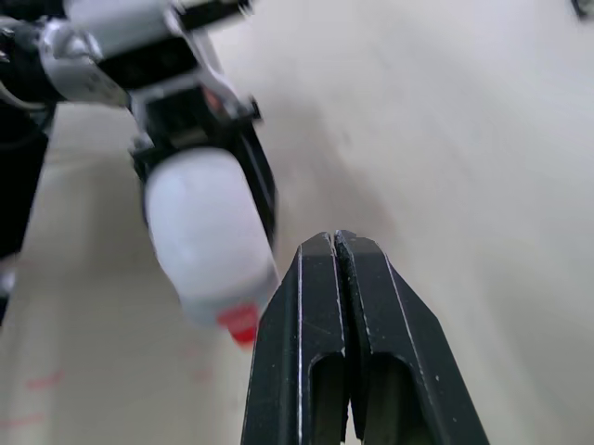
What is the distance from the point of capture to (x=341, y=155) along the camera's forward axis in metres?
0.286

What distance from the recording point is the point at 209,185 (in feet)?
0.474

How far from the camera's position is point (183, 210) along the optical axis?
0.138 metres

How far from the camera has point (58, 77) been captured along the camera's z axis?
263 mm

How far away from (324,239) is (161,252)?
75 millimetres

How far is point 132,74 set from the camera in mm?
163

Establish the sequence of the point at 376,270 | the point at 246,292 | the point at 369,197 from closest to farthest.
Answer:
the point at 376,270
the point at 246,292
the point at 369,197

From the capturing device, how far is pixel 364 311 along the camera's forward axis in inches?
2.48

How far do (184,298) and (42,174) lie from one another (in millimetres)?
263

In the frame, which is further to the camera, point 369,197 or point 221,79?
point 369,197

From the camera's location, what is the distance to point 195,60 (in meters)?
0.173

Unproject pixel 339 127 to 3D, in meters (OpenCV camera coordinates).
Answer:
(0.035, -0.082, 0.306)

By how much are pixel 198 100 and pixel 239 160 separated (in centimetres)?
3.8

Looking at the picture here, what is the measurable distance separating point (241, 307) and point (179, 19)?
0.431ft

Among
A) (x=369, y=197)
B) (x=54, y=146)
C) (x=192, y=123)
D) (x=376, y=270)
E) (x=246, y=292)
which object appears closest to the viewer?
(x=376, y=270)

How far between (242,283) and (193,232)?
0.086ft

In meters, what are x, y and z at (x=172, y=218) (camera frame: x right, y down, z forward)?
(-0.048, -0.002, 0.137)

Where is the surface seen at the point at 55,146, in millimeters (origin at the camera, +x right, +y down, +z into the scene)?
(-222, -71, 329)

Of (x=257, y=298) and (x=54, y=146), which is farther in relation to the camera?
(x=54, y=146)

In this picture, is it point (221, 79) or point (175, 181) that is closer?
point (175, 181)

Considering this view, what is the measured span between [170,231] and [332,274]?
0.275 feet

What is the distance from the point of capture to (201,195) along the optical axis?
0.141m

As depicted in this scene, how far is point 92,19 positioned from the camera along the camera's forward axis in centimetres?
14.6
